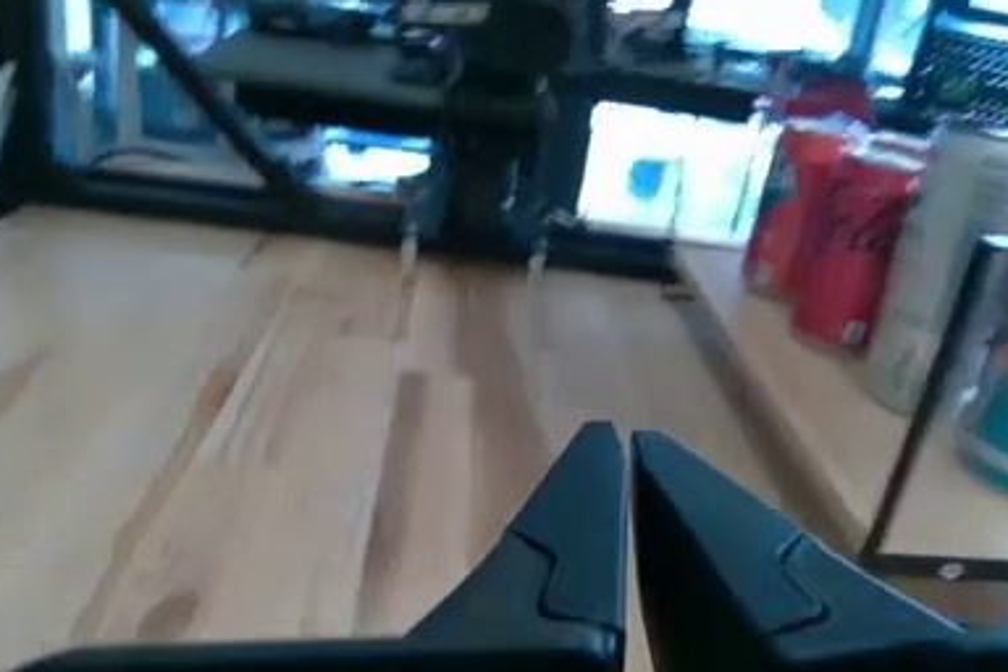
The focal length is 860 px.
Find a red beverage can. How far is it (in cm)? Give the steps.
Pixel: (815, 143)
Opposite edges: (761, 289), (821, 124)
Size in pixels = √((821 − 761)² + (289 − 124)²) = 176 px
Real size ≈ 12.3 cm
Depth = focal length × real size ÷ size in pixels = 860 × 12.3 ÷ 176 = 60.1 cm
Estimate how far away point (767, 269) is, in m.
0.61
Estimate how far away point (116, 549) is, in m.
0.34
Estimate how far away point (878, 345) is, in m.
0.48
